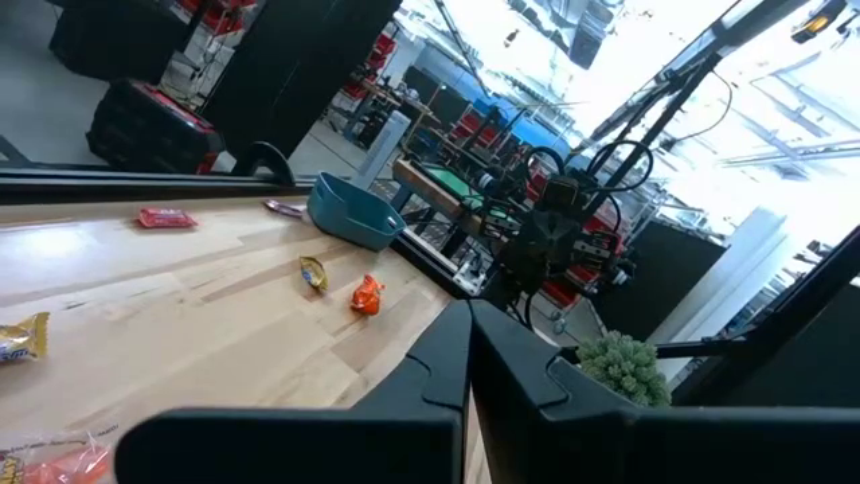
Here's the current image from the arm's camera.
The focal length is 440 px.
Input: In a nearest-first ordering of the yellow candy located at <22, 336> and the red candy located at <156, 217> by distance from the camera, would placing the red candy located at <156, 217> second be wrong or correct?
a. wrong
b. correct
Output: b
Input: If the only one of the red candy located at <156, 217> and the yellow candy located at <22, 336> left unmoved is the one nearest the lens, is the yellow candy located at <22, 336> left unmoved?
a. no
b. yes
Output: b
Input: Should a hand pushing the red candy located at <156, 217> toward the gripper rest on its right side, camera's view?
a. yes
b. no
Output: b
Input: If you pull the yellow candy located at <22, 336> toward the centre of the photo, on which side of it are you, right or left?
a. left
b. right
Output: b
